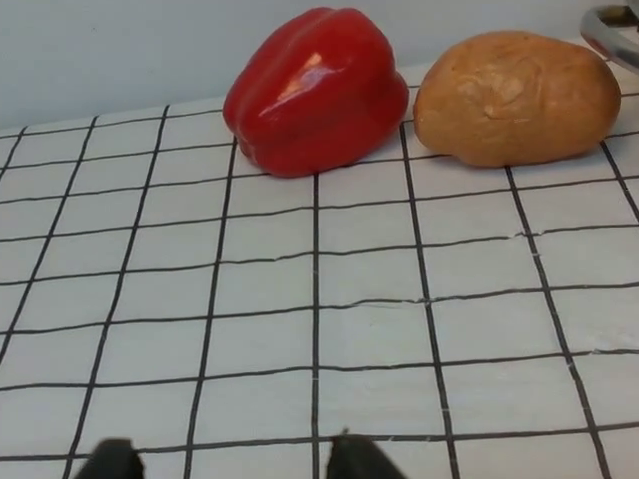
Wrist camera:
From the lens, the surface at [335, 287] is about 0.40 m away.
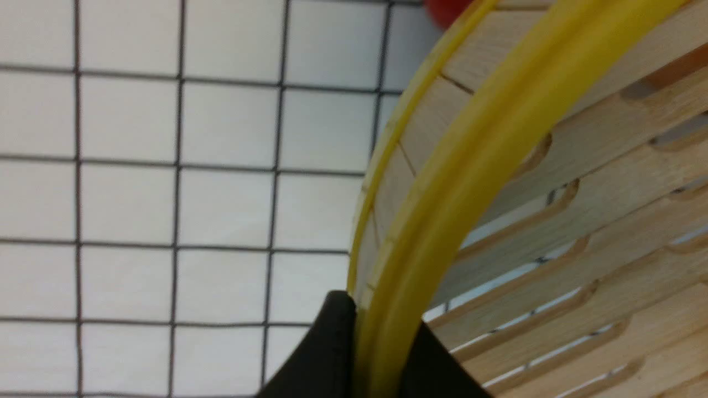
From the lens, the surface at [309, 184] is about 0.26 m away.
